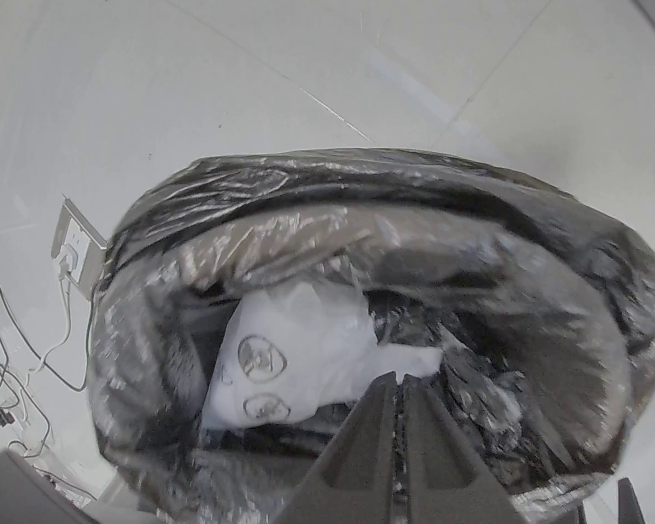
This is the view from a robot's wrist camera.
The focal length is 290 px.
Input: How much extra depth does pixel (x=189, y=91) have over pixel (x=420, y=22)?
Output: The gap is 6.0 cm.
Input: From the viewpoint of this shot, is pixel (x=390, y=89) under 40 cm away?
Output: Yes
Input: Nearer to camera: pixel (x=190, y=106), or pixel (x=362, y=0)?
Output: The nearer one is pixel (x=362, y=0).
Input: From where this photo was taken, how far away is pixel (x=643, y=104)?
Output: Maybe 20.2 cm.
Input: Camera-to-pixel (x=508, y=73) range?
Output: Somewhere near 23.7 cm.
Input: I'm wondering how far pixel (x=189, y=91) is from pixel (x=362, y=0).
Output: That's roughly 22.6 cm.
